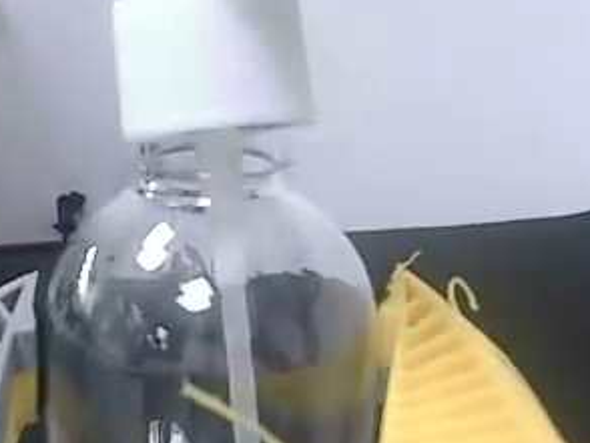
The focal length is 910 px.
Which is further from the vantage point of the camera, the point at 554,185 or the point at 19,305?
the point at 554,185

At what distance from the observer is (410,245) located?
2.377 ft

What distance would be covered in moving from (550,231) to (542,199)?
0.201m

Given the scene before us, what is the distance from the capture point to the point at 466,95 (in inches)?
41.96

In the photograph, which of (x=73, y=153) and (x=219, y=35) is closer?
(x=219, y=35)

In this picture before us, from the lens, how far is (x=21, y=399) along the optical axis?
0.113m

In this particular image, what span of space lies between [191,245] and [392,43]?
1.059m

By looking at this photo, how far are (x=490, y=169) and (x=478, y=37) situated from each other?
0.486 ft

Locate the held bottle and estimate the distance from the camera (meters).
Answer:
(205,377), 0.103 meters

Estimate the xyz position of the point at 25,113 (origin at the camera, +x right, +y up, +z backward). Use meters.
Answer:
(-0.502, 0.201, -1.650)

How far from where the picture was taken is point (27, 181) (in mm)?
1701

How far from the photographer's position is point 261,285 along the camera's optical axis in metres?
0.105

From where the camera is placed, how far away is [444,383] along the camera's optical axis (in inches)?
4.24

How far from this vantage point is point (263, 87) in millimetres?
106

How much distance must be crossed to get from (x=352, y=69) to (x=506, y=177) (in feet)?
0.843

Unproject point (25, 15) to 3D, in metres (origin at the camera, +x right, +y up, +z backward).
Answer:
(-0.484, 0.372, -1.584)

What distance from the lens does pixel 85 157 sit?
1719 millimetres

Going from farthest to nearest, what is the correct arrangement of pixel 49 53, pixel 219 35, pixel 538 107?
pixel 49 53, pixel 538 107, pixel 219 35
